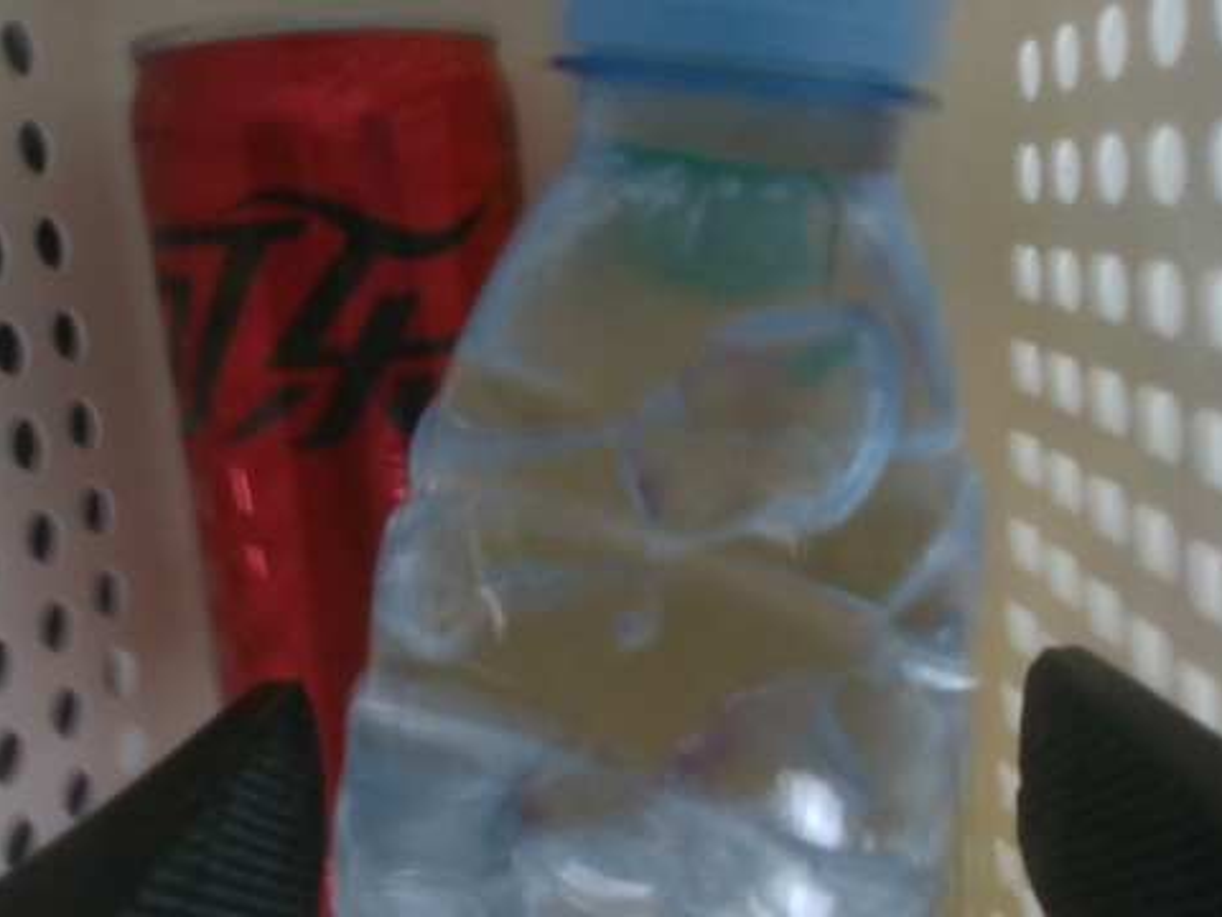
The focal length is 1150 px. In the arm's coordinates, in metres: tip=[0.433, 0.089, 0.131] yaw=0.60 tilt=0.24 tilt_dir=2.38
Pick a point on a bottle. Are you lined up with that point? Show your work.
Bottle: at (658, 711)
Going straight down, the gripper lands at: (699, 552)
Offset right in the picture ≈ -0.007 m
Offset up in the picture ≈ -0.023 m
Picture right, in the arm's axes = (cos(yaw), sin(yaw)) = (cos(0.60), sin(0.60)) = (0.825, 0.565)
Picture up, in the arm's axes = (-sin(yaw), cos(yaw)) = (-0.565, 0.825)
Move = offset right × picture right + offset up × picture up = -0.007 × (0.825, 0.565) + (-0.023) × (-0.565, 0.825) = (0.007, -0.023) m
New position = tip + move = (0.433, 0.089) + (0.007, -0.023) = (0.440, 0.066) m
Length of the move = √(0.007² + (-0.023)²) = 0.024 m
Lined up (within 0.02 m)? 0.024 ≥ 0.02, so no
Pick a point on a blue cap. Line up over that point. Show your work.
Blue cap: at (889, 49)
Going straight down, the gripper lands at: (699, 552)
Offset right in the picture ≈ 0.038 m
Offset up in the picture ≈ 0.087 m
Picture right, in the arm's axes = (cos(yaw), sin(yaw)) = (cos(0.60), sin(0.60)) = (0.825, 0.565)
Picture up, in the arm's axes = (-sin(yaw), cos(yaw)) = (-0.565, 0.825)
Move = offset right × picture right + offset up × picture up = 0.038 × (0.825, 0.565) + 0.087 × (-0.565, 0.825) = (-0.018, 0.093) m
New position = tip + move = (0.433, 0.089) + (-0.018, 0.093) = (0.415, 0.182) m
Length of the move = √((-0.018)² + 0.093²) = 0.095 m
Lined up before moving (within 0.02 m)? 0.095 ≥ 0.02, so no
